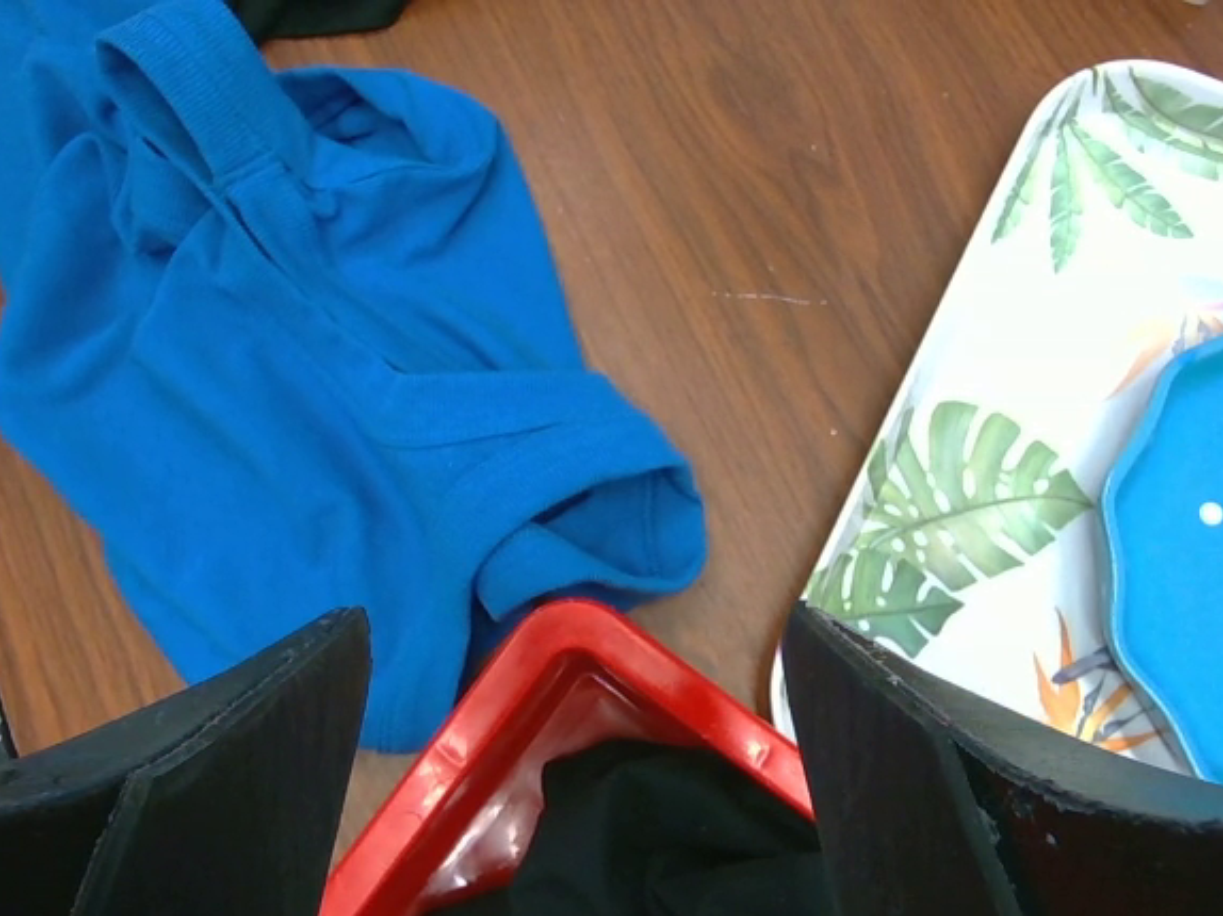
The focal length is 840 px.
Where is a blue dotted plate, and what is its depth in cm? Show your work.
Position in the image: (1172, 505)
Endpoints: (1173, 358), (1173, 729)
Size in the image = 729 - 358 = 371 px
Physical size ≈ 12.4 cm
Distance = focal length * physical size / size in the image = 840 * 12.4 / 371 = 28.1 cm
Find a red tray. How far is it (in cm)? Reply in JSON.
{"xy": [525, 704], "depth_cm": 24.6}
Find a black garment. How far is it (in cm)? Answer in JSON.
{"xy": [665, 900], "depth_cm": 24.2}
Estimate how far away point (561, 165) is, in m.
0.341
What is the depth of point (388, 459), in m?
0.277
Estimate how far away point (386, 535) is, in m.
0.294
